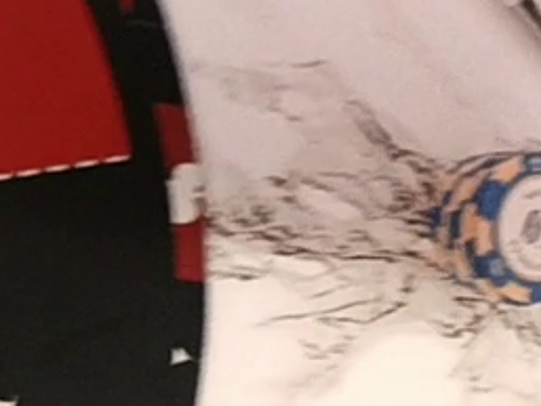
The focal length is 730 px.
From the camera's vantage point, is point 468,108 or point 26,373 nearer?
point 26,373

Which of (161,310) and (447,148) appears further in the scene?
(447,148)

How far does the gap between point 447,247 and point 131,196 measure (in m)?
0.088

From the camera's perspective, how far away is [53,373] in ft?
0.593

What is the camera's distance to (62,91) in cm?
17.9

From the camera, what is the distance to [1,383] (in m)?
0.178

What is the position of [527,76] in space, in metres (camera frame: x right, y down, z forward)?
(0.080, -0.036, 0.213)

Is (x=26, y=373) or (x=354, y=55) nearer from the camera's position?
(x=26, y=373)

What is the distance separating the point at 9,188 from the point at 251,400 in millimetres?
87

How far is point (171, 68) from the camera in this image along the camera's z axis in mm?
185

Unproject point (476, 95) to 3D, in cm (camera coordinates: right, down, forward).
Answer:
(6.2, -3.0, 20.9)

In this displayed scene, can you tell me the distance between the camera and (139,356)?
7.31 inches

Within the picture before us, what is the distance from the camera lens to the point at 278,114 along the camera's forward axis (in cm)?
19.5

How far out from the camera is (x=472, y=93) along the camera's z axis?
209 mm

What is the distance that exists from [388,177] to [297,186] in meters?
0.026

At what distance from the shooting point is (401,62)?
0.203 meters

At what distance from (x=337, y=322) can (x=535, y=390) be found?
73 mm

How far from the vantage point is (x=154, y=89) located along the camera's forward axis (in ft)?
0.606

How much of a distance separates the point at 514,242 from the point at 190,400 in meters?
0.094

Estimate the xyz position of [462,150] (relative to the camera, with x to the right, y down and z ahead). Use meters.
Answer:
(0.056, -0.014, 0.208)

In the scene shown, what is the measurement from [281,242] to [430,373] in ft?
0.199
